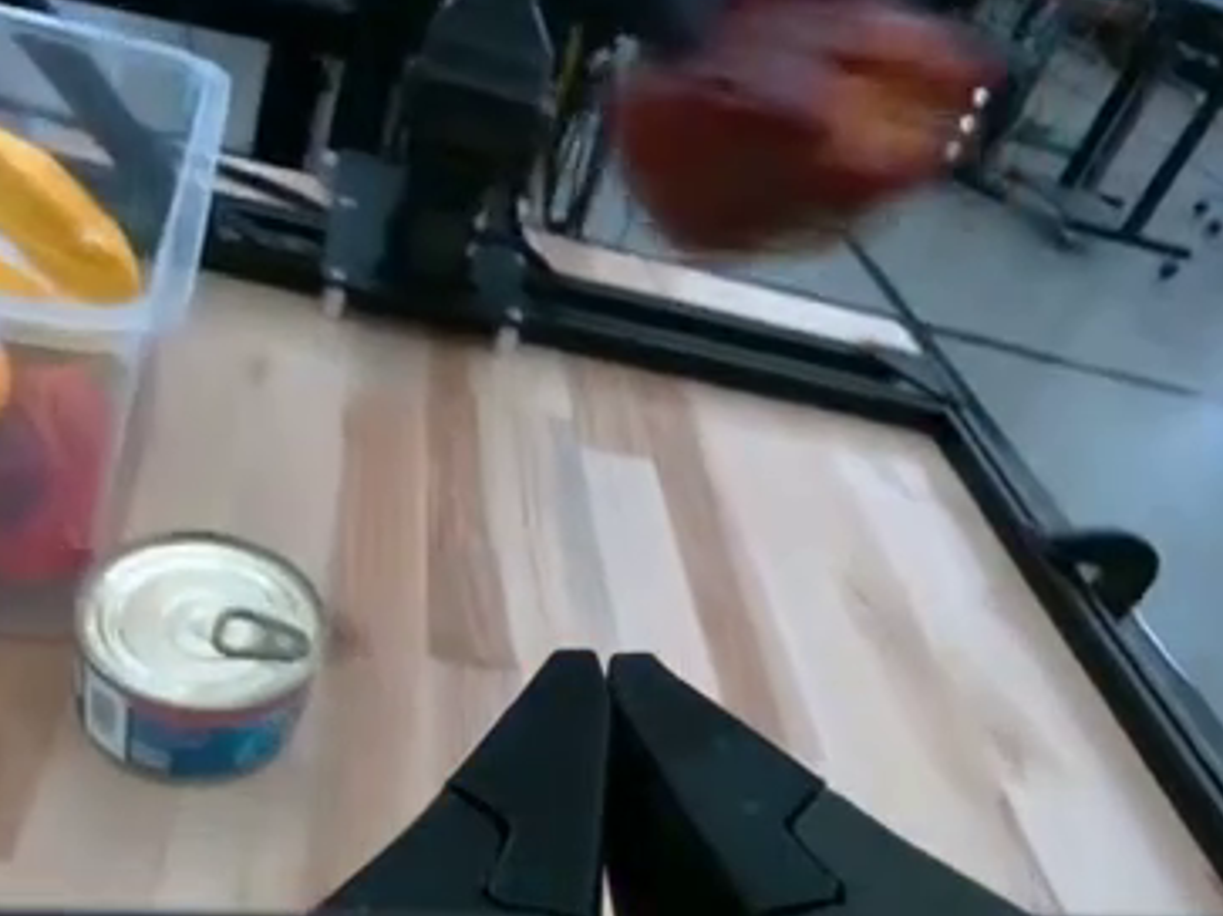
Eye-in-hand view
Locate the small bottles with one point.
Not in this picture

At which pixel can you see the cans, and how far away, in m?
(200,658), 0.366 m

